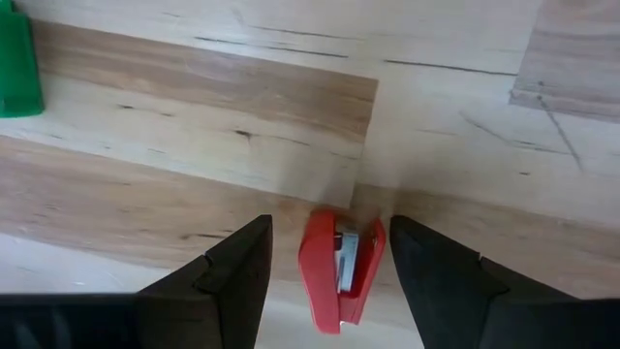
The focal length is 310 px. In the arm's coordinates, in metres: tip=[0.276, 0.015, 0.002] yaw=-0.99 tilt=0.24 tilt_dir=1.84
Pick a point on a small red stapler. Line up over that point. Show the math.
Small red stapler: pixel (339, 269)
Going straight down, the gripper lands at: (341, 232)
Gap right in the picture ≈ 0.001 m
Gap up in the picture ≈ -0.008 m
Picture right, in the arm's axes = (cos(yaw), sin(yaw)) = (cos(-0.99), sin(-0.99)) = (0.549, -0.836)
Picture up, in the arm's axes = (-sin(yaw), cos(yaw)) = (0.836, 0.549)
Move = gap right * picture right + gap up * picture up = 0.001 * (0.549, -0.836) + (-0.008) * (0.836, 0.549) = (-0.006, -0.005) m
Target = tip + move = (0.276, 0.015) + (-0.006, -0.005) = (0.270, 0.010) m
Distance to move = sqrt((-0.006)^2 + (-0.005)^2) = 0.008 m
Lined up before moving (within 0.02 m)? 0.008 < 0.02, so yes
